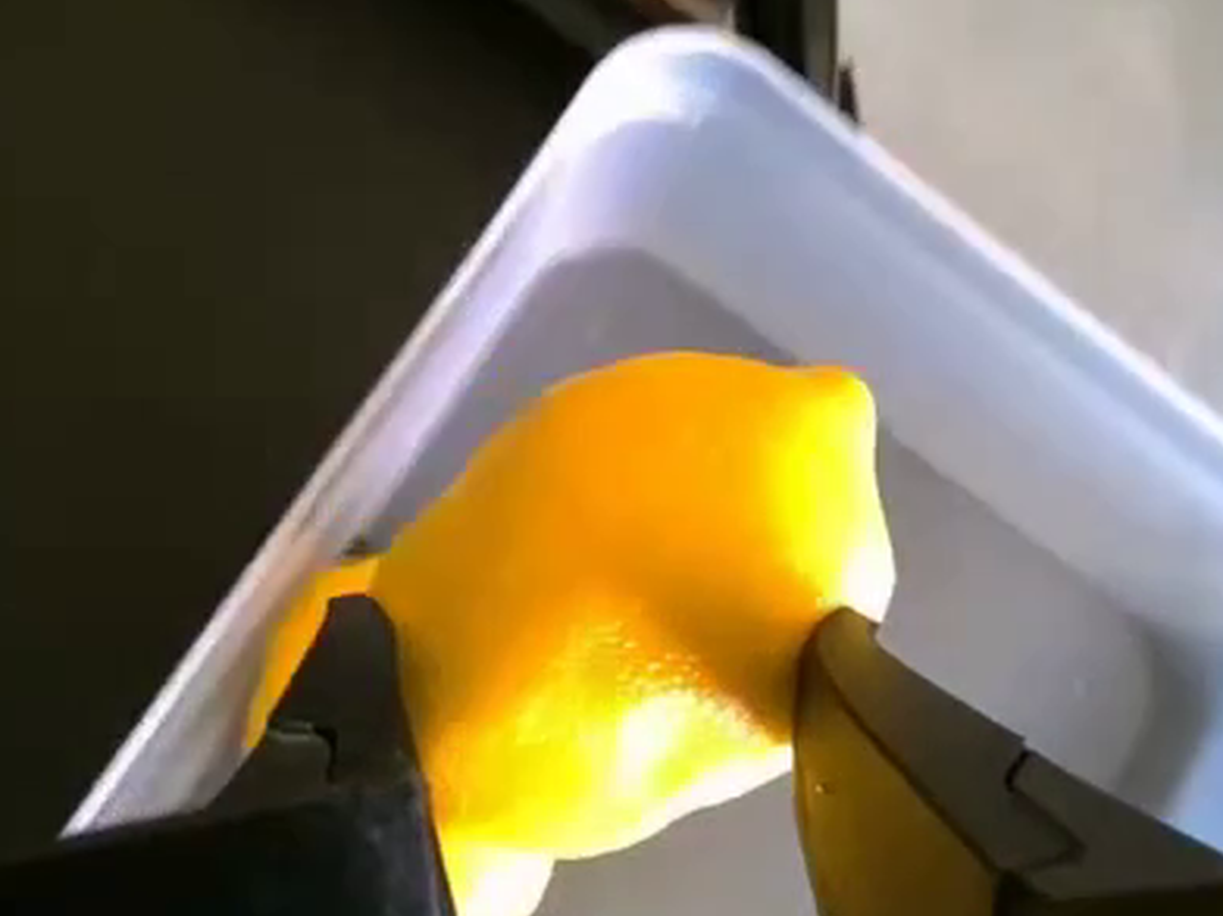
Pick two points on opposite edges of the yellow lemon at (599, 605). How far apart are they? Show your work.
True span ~ 4.5 cm
Opposite edges: (474, 454), (751, 789)
Apparent span = sqrt((751 - 474)**2 + (789 - 454)**2) = 435 px
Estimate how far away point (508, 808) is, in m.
0.095
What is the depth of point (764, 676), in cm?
9.7
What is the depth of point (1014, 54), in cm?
23.2
